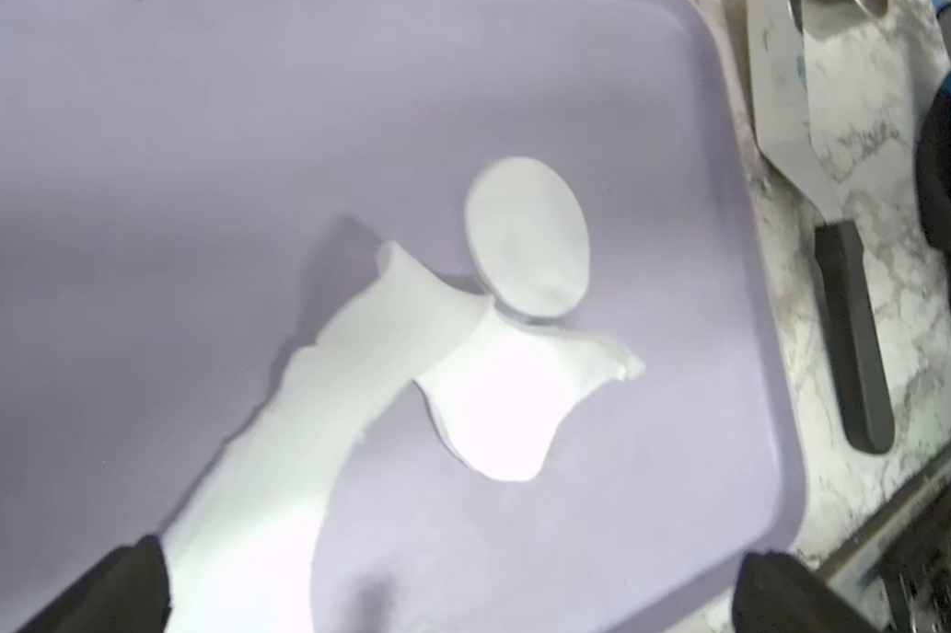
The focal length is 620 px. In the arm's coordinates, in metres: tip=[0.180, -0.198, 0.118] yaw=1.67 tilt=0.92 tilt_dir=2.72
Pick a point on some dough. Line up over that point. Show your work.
Dough: pixel (244, 574)
Spot straight below the gripper: (250, 507)
Error right in the picture: about -0.001 m
Error up in the picture: about -0.017 m
Picture right, in the arm's axes = (cos(yaw), sin(yaw)) = (cos(1.67), sin(1.67)) = (-0.099, 0.995)
Picture up, in the arm's axes = (-sin(yaw), cos(yaw)) = (-0.995, -0.099)
Move = error right * picture right + error up * picture up = -0.001 * (-0.099, 0.995) + (-0.017) * (-0.995, -0.099) = (0.017, 0.001) m
New position = tip + move = (0.180, -0.198) + (0.017, 0.001) = (0.197, -0.197) m
Length of the move = sqrt(0.017^2 + 0.001^2) = 0.017 m
Lined up to begin with (within 0.02 m)? 0.017 < 0.02, so yes
